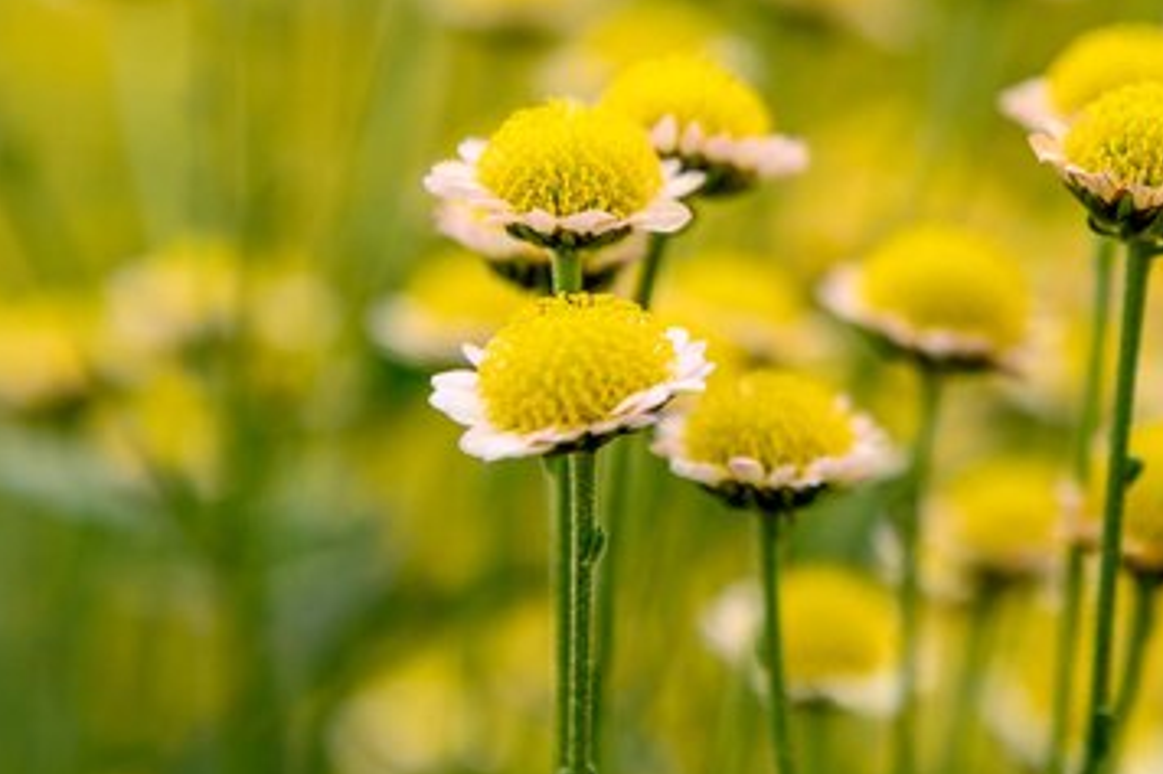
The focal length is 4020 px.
the yellow disc floret at (570, 364) observed depth (millimeters): 311
depth reading for point (602, 158) (millimeters): 325
lens-to-point (785, 409) distance (millimeters): 346
point (1099, 155) depth value (millimeters): 327
point (1148, 155) depth (from camera) (millimeters): 326
